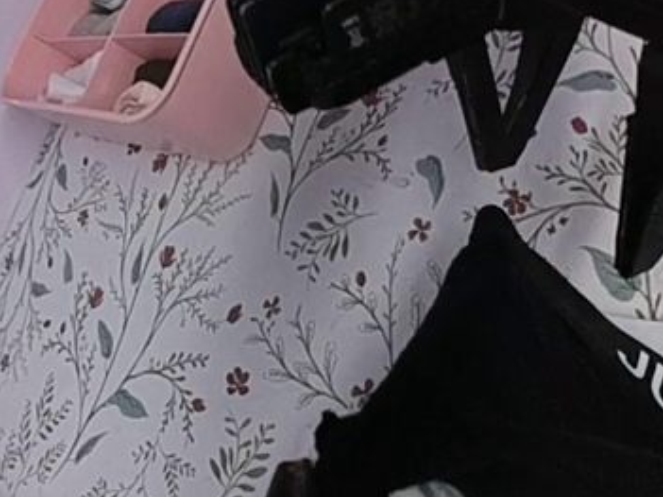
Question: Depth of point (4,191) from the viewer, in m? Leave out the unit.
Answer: 0.530

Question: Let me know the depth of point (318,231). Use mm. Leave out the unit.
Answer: 347

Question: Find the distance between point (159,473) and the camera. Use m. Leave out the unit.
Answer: 0.359

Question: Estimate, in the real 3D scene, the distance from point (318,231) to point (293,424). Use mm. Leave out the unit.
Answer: 103

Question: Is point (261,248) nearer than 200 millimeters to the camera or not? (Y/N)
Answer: N

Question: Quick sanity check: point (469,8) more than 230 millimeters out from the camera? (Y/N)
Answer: N

